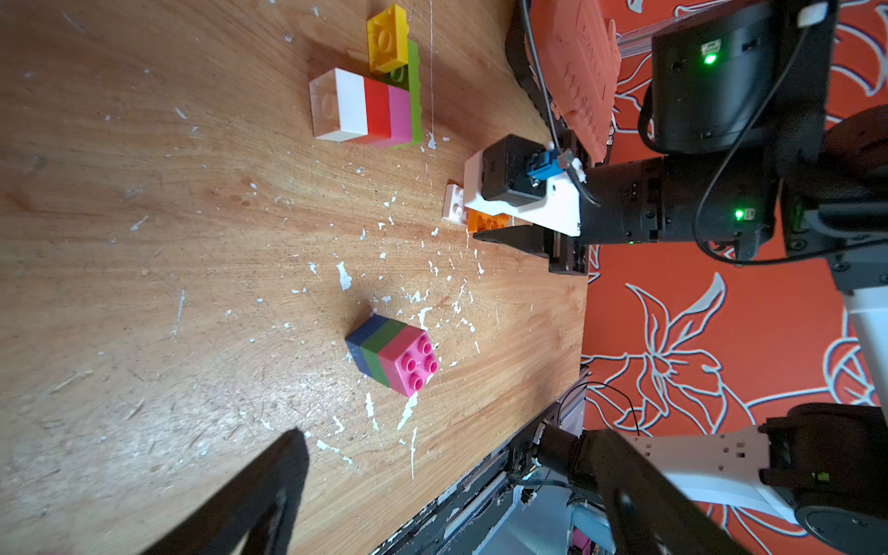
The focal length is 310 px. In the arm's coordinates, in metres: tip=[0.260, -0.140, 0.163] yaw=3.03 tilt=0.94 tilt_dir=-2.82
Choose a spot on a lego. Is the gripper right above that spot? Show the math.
Lego: at (386, 26)
Where the gripper would land: (258, 340)
Offset right in the image ≈ 0.083 m
Offset up in the image ≈ 0.190 m
Image right, in the arm's axes = (cos(yaw), sin(yaw)) = (cos(3.03), sin(3.03)) = (-0.994, 0.111)
Image up, in the arm's axes = (-sin(yaw), cos(yaw)) = (-0.111, -0.994)
Move = offset right × image right + offset up × image up = 0.083 × (-0.994, 0.111) + 0.190 × (-0.111, -0.994) = (-0.104, -0.180) m
New position = tip + move = (0.260, -0.140) + (-0.104, -0.180) = (0.156, -0.320) m
Length of the move = √((-0.104)² + (-0.180)²) = 0.208 m
Lined up (within 0.02 m)? 0.208 ≥ 0.02, so no
